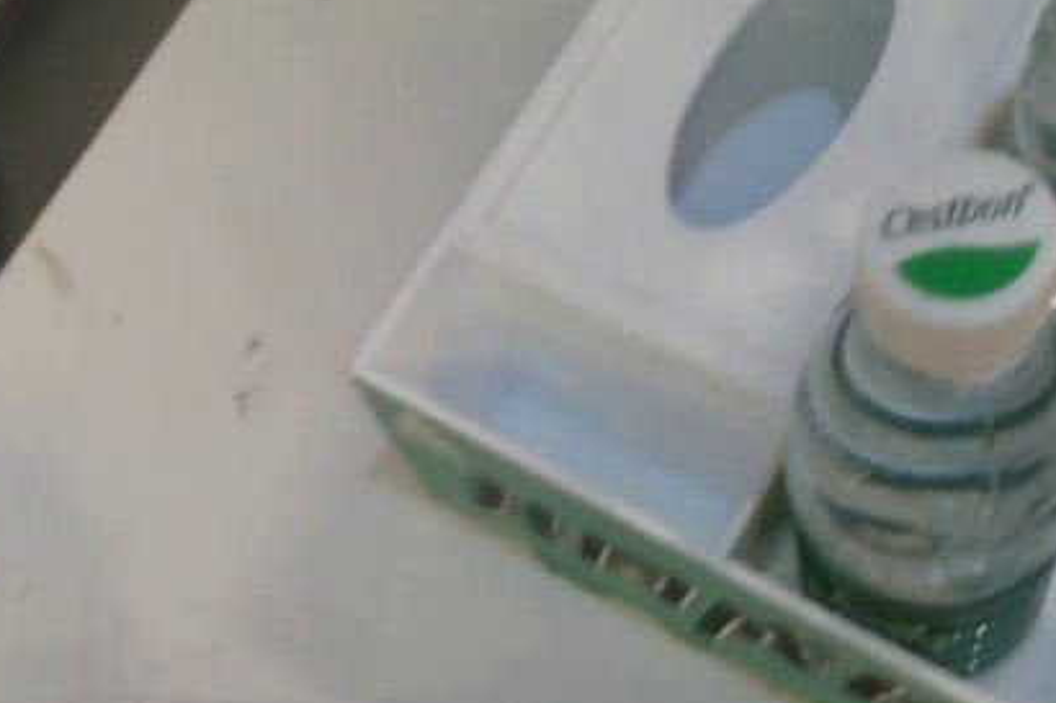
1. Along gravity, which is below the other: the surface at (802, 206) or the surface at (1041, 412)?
The surface at (802, 206)
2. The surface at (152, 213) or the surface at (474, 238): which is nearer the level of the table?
The surface at (152, 213)
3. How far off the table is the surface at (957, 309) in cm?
18.7 cm
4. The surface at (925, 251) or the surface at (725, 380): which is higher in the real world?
The surface at (925, 251)
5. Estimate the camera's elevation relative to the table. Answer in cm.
40.9 cm
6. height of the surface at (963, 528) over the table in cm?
12.4 cm
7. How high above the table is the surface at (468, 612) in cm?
0.0 cm
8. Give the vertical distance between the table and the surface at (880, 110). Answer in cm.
7.6 cm
